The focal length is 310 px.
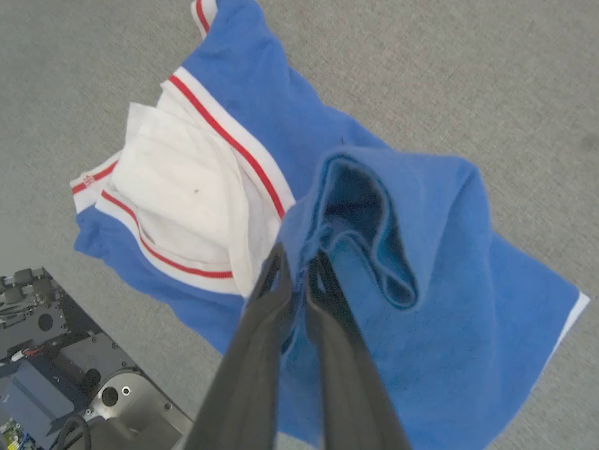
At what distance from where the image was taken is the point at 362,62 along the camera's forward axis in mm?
200

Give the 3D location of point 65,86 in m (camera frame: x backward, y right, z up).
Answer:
(-0.224, -0.177, 0.105)

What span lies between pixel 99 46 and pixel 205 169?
0.144 metres

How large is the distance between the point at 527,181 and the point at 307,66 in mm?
151

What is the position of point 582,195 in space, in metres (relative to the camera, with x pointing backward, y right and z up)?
(-0.184, 0.165, 0.017)

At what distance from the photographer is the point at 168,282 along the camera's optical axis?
19.6 cm

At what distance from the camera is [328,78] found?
20.0cm

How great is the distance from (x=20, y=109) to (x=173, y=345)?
223mm

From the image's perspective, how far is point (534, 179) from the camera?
187 mm

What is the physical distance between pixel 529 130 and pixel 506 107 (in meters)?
0.019

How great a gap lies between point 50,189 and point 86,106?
0.229 ft

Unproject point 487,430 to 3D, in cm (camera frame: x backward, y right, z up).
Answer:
(-16.6, 10.0, -10.8)

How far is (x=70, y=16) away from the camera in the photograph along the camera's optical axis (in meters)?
0.225

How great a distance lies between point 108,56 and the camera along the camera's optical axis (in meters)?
0.219

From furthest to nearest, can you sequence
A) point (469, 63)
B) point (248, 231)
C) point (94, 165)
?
point (94, 165)
point (469, 63)
point (248, 231)

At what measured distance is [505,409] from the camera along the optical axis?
6.63 inches

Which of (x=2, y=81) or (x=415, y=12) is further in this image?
(x=2, y=81)

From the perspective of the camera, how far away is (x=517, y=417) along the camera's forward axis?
7.09 inches

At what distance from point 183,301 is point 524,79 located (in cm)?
25.5

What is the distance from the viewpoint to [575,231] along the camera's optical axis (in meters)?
0.183

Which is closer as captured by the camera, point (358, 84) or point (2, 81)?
point (358, 84)

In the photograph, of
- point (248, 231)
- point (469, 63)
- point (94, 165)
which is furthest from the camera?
point (94, 165)

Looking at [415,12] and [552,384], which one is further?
[415,12]
